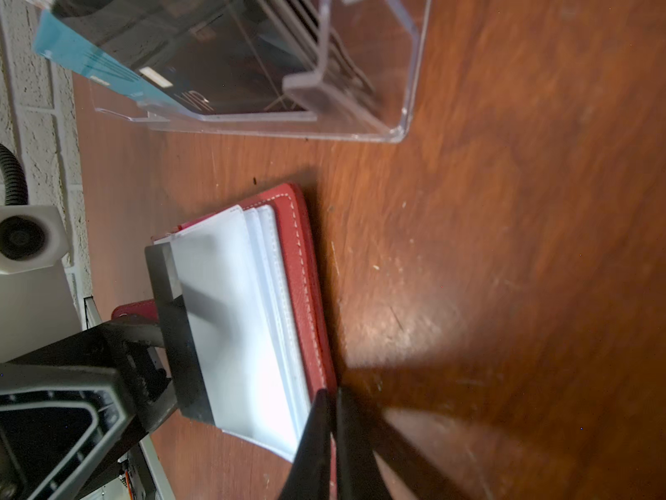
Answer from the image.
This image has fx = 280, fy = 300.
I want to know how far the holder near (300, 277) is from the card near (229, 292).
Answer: I'd say 1.6 inches.
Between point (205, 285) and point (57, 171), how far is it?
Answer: roughly 21.9 inches
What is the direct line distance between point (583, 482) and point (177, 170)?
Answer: My estimate is 8.1 inches.
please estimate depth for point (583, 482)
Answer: 2.2 inches from the camera.
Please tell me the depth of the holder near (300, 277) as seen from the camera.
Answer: 3.7 inches.
